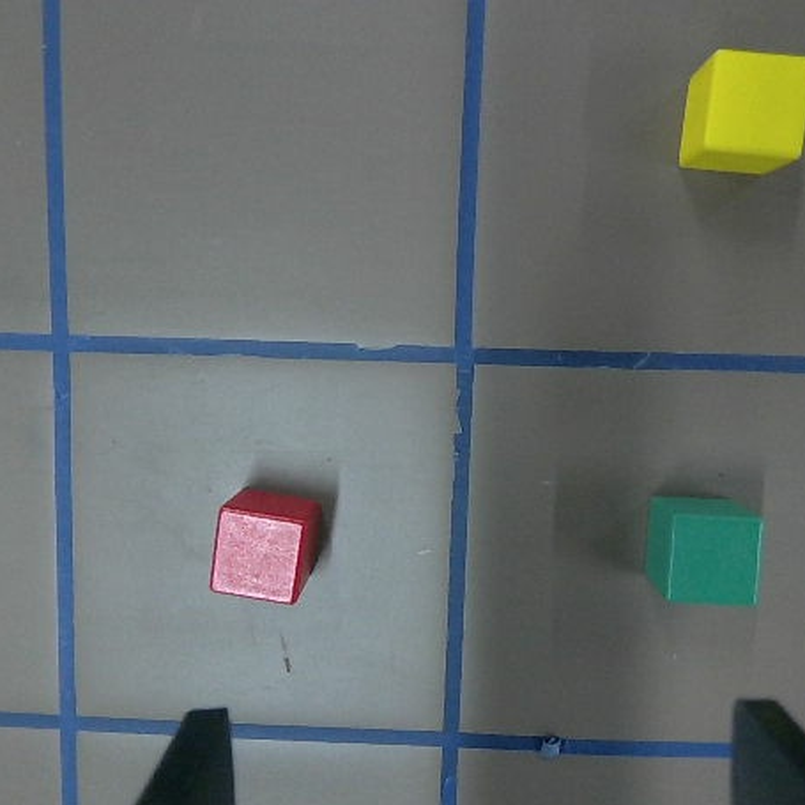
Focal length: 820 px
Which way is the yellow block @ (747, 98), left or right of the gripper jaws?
Right.
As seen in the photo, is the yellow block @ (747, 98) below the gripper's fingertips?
No.
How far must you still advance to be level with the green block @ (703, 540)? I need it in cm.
27.8 cm.
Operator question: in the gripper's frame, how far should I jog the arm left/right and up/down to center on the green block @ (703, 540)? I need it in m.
0.141 m to the right, then 0.034 m down.
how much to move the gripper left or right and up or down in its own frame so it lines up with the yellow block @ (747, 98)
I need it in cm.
15.3 cm to the right, then 19.3 cm up.
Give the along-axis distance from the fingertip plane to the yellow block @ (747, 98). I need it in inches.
10.8 in.
